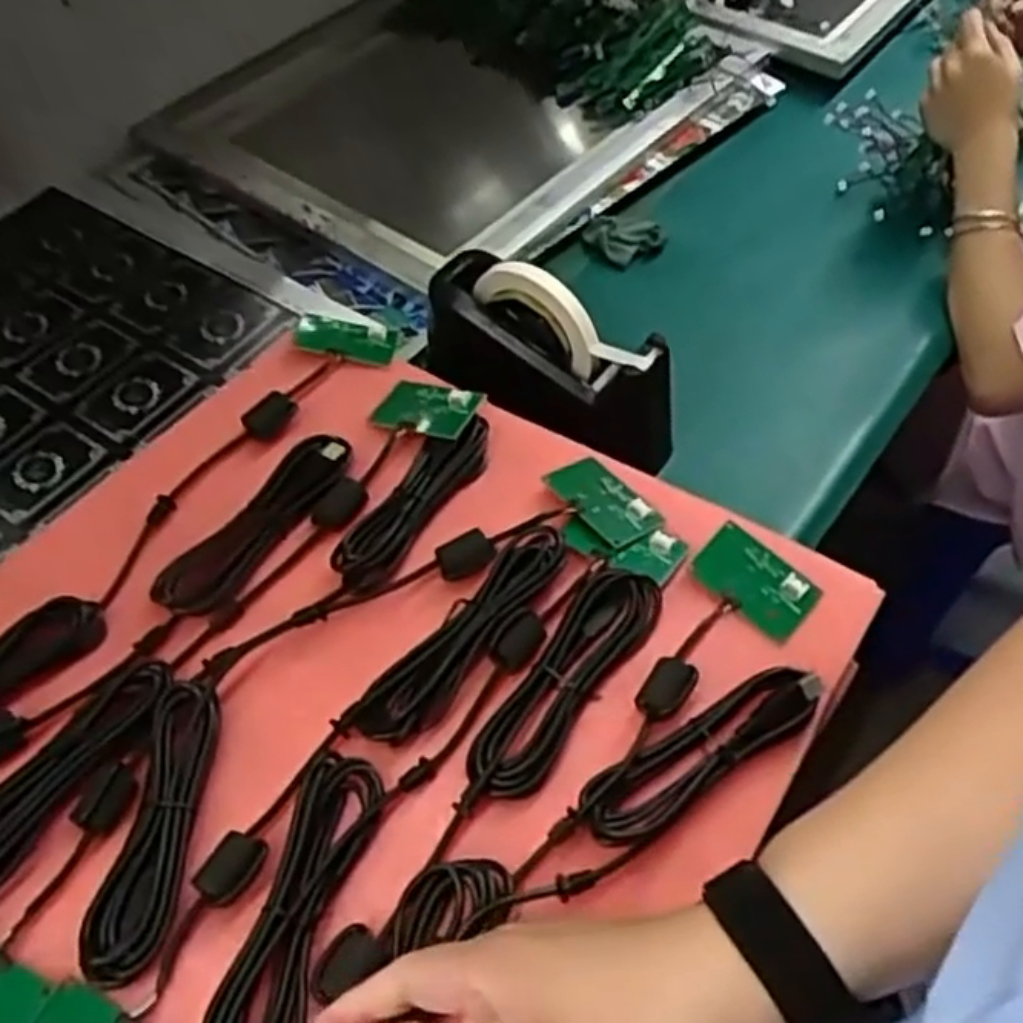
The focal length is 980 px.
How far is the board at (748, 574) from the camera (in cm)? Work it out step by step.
Edges: (706, 543), (805, 619)
Actual span ≈ 7.3 cm
Span in the image = √((805 − 706)² + (619 − 543)²) = 125 px
Depth = focal length × actual span / span in the image = 980 × 7.3 / 125 = 57.2 cm
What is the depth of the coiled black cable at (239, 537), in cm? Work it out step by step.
Edges: (167, 610), (347, 442)
Actual span ≈ 14.7 cm
Span in the image = √((347 − 167)² + (610 − 442)²) = 246 px
Depth = focal length × actual span / span in the image = 980 × 14.7 / 246 = 58.6 cm
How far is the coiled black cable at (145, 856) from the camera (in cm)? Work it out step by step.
Edges: (210, 683), (101, 989)
Actual span ≈ 15.6 cm
Span in the image = √((210 − 101)² + (989 − 683)²) = 325 px
Depth = focal length × actual span / span in the image = 980 × 15.6 / 325 = 47.0 cm
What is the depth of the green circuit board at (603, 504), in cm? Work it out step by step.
Edges: (565, 465), (638, 540)
Actual span ≈ 6.4 cm
Span in the image = √((638 − 565)² + (540 − 465)²) = 105 px
Depth = focal length × actual span / span in the image = 980 × 6.4 / 105 = 59.7 cm
